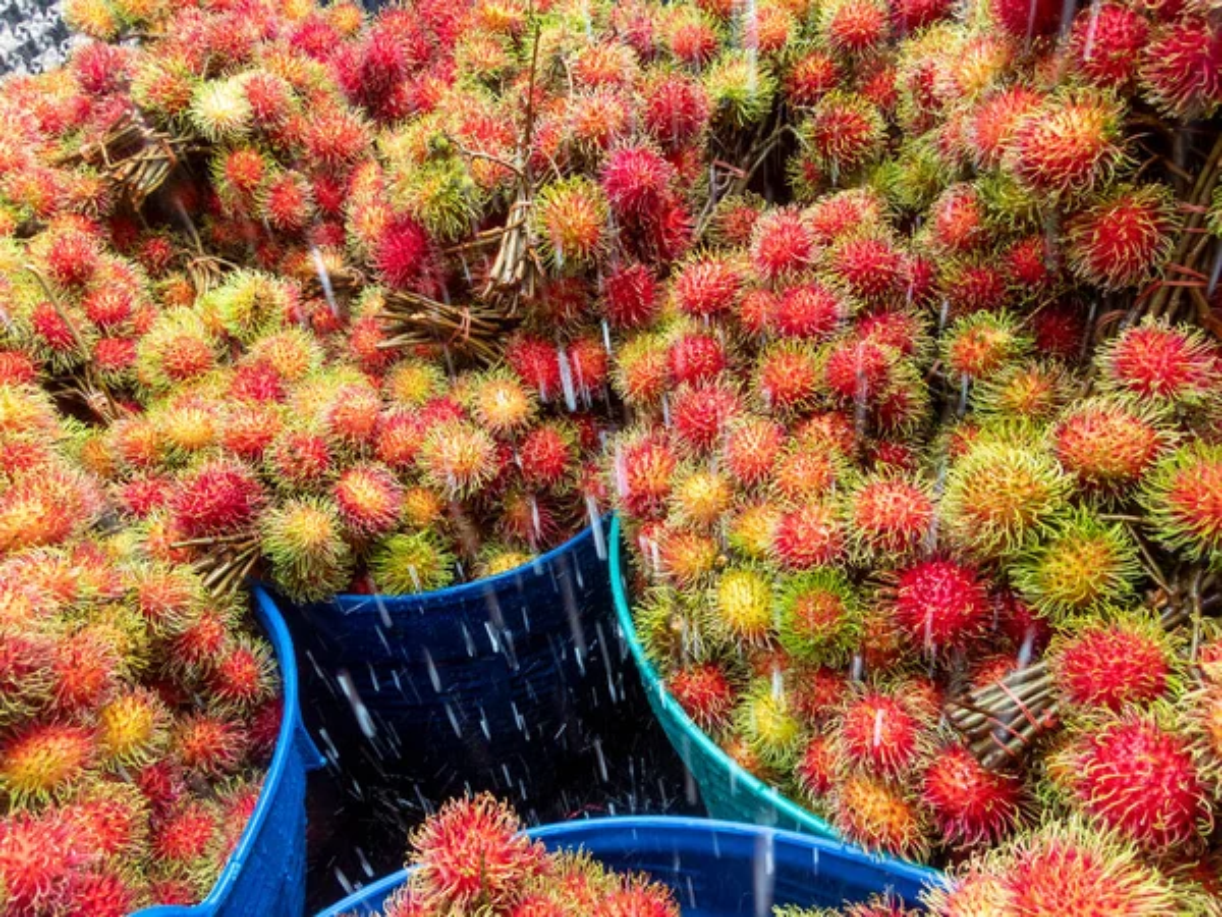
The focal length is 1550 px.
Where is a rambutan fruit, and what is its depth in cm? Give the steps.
Pixel: (1137, 781)
Edge pixels: (1072, 730), (1204, 834)
Size in the image = sqrt((1204 - 1072)**2 + (834 - 730)**2) = 168 px
Physical size ~ 7.1 cm
Distance = focal length * physical size / size in the image = 1550 * 7.1 / 168 = 65.5 cm
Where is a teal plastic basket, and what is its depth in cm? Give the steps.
Pixel: (699, 746)
Edge pixels: (614, 522), (821, 836)
Size in the image = sqrt((821 - 614)**2 + (836 - 522)**2) = 376 px
Physical size ~ 20.1 cm
Distance = focal length * physical size / size in the image = 1550 * 20.1 / 376 = 82.9 cm
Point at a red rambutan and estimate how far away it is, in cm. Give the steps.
Pixel: (941, 604)
Edge pixels: (895, 583), (986, 626)
Size in the image = sqrt((986 - 895)**2 + (626 - 583)**2) = 101 px
Physical size ~ 4.9 cm
Distance = focal length * physical size / size in the image = 1550 * 4.9 / 101 = 75.2 cm
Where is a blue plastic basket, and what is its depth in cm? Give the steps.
Pixel: (463, 671)
Edge pixels: (312, 712), (614, 630)
Size in the image = sqrt((614 - 312)**2 + (712 - 630)**2) = 313 px
Physical size ~ 21.2 cm
Distance = focal length * physical size / size in the image = 1550 * 21.2 / 313 = 105.0 cm
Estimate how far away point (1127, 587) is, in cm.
71.3
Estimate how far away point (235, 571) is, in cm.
95.8
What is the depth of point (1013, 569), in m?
0.74
